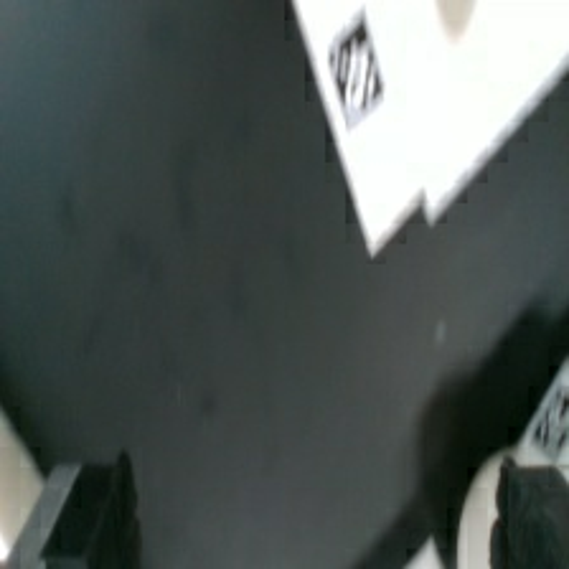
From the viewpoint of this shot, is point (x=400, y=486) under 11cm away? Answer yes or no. no
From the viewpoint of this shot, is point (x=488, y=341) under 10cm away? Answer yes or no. no
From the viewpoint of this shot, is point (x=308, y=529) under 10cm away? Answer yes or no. no
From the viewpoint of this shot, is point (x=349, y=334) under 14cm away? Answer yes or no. no
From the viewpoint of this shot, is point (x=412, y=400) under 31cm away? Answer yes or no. yes
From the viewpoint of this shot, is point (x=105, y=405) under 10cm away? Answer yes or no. no
